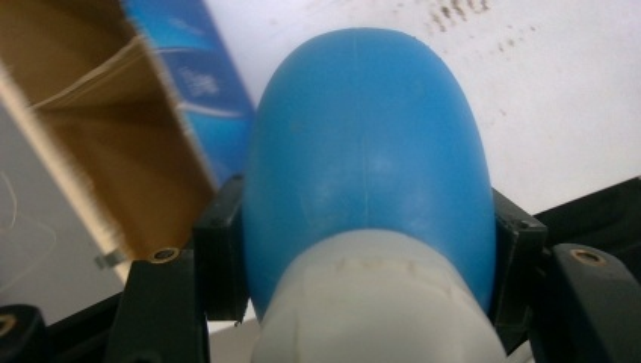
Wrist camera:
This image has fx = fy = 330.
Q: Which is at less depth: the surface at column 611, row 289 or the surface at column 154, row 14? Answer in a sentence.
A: The closer one is the surface at column 611, row 289.
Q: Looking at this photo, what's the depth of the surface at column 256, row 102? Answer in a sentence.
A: I'd estimate 14.4 inches.
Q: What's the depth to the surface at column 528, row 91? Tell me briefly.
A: Somewhere near 13.1 inches.
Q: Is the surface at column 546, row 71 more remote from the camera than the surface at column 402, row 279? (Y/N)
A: Y
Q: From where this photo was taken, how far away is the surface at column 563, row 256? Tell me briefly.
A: 2.7 inches.
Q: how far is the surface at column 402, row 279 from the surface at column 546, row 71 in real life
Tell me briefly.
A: approx 14.6 inches
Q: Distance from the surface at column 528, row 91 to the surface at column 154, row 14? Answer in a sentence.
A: That's roughly 13.6 inches.
